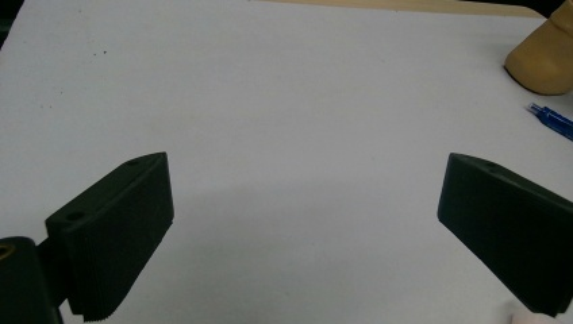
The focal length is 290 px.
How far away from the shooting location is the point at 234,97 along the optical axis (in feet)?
0.745

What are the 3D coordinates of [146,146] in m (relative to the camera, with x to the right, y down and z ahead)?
(-0.089, -0.010, 0.185)

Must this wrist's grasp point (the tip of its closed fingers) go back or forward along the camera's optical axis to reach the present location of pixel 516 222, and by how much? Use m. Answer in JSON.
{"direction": "back", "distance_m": 0.038}

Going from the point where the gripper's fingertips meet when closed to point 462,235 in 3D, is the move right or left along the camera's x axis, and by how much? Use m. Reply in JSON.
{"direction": "right", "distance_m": 0.045}

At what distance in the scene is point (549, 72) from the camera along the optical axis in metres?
0.308

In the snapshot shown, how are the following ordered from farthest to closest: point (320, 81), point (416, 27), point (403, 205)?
point (416, 27)
point (320, 81)
point (403, 205)

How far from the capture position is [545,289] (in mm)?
68

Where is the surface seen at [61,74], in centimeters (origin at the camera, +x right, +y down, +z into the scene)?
(-15.9, -6.2, 20.5)

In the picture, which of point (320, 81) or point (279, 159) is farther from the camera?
point (320, 81)

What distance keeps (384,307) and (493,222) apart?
97 mm

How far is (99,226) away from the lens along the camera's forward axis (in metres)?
0.060

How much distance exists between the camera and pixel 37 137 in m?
0.173

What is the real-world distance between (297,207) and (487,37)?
39.3 cm

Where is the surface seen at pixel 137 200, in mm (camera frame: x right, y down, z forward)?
(-37, 10, 73)

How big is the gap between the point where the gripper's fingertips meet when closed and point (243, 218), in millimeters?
74

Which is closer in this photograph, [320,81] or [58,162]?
[58,162]

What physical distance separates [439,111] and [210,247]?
0.235 meters

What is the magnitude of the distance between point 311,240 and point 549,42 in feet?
1.102

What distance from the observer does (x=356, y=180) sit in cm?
20.3

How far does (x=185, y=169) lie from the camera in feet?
0.594

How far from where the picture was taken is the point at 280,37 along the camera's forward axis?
0.958 feet

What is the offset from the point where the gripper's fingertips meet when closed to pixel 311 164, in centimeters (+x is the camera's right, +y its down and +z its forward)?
(0.7, -0.1, 9.2)

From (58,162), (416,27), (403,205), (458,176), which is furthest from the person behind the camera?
(416,27)

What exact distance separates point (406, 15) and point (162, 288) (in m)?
0.412

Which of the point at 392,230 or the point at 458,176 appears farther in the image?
the point at 392,230

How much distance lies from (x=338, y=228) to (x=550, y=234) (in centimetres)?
11.8

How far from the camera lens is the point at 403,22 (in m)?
0.370
